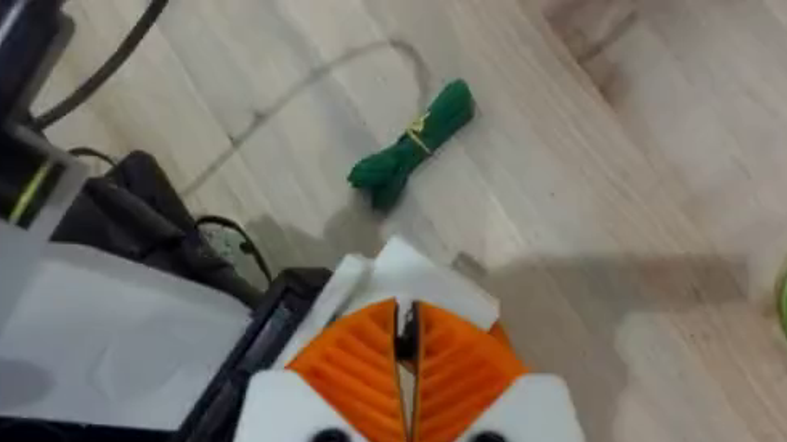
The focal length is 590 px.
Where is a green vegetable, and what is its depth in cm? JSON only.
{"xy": [411, 142], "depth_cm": 38.9}
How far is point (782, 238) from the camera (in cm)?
36.0
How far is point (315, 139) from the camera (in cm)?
42.3
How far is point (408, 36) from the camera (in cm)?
40.6
